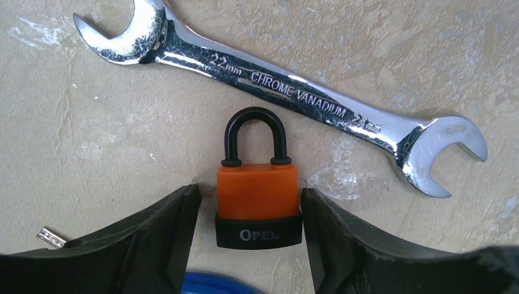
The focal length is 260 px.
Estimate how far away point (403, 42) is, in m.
0.138
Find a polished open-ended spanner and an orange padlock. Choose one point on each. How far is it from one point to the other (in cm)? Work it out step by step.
Polished open-ended spanner: pixel (287, 104), depth ≈ 13.7 cm
Orange padlock: pixel (257, 196), depth ≈ 13.1 cm
Difference across the image ≈ 4.9 cm
Depth difference = 13.7 − 13.1 = 0.6 cm
Distance = √(difference across the image² + depth difference²) = √(4.9² + 0.6²) = 4.9 cm
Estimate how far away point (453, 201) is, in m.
0.160
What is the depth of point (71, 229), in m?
0.155
